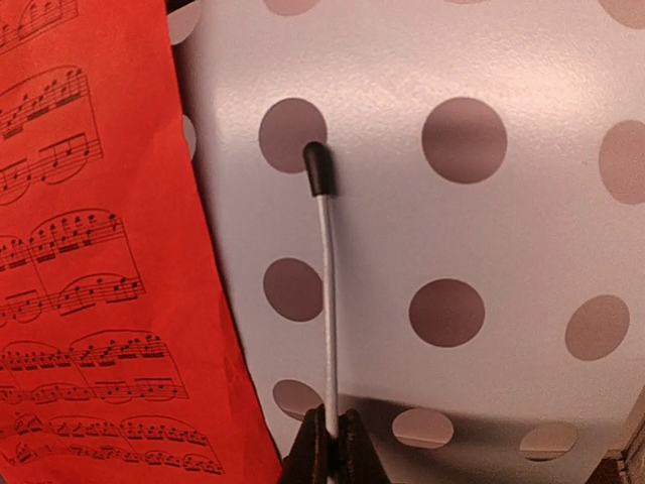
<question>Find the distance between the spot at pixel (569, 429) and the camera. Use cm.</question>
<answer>7.5 cm.</answer>
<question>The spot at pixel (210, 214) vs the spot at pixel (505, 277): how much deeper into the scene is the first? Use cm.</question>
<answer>2.5 cm.</answer>
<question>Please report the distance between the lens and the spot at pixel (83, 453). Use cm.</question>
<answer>12.8 cm.</answer>
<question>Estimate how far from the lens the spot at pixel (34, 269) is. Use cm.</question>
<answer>9.5 cm.</answer>
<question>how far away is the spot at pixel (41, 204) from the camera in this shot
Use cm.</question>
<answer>9.0 cm.</answer>
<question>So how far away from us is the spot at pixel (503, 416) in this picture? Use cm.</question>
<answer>8.3 cm.</answer>
